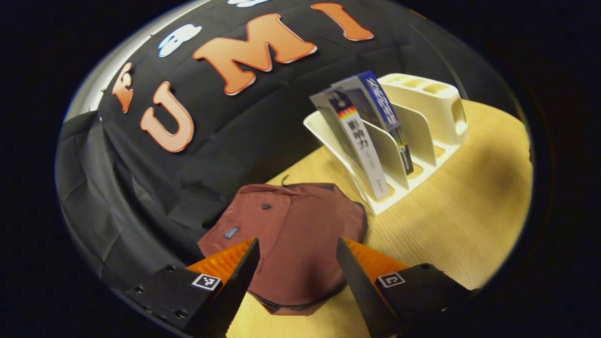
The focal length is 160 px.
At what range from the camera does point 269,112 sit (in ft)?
1.80

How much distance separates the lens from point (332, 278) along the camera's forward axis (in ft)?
0.60

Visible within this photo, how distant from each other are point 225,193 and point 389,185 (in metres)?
0.70

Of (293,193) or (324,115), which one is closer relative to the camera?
(324,115)

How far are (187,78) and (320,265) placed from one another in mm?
753

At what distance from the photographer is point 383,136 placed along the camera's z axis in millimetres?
240

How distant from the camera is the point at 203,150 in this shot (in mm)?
570

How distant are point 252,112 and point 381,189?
1.644 ft

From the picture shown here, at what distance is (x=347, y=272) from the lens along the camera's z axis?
0.320ft

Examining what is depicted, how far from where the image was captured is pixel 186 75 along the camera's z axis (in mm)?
386

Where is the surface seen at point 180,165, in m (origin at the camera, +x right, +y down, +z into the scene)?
(-0.545, -0.028, 0.584)

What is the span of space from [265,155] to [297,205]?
368 millimetres

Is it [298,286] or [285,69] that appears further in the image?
[285,69]

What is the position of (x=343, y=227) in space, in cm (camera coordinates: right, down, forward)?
(7.3, 11.0, 24.4)

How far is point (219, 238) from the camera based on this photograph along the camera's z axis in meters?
0.36

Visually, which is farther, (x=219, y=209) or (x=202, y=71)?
(x=219, y=209)

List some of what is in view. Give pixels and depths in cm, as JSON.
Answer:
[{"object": "schoolbag", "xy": [293, 233], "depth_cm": 29.9}]

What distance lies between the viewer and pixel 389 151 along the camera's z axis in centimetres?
25.3
